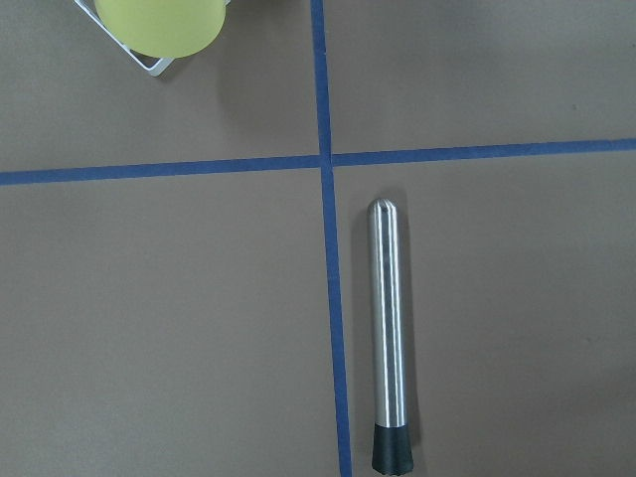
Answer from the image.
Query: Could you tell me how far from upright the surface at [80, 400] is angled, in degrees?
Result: Roughly 90 deg.
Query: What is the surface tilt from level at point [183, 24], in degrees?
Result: Roughly 40 deg.
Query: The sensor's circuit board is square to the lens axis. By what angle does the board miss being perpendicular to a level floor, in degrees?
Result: Roughly 87 deg.
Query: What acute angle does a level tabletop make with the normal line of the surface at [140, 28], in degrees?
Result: Roughly 51 deg.
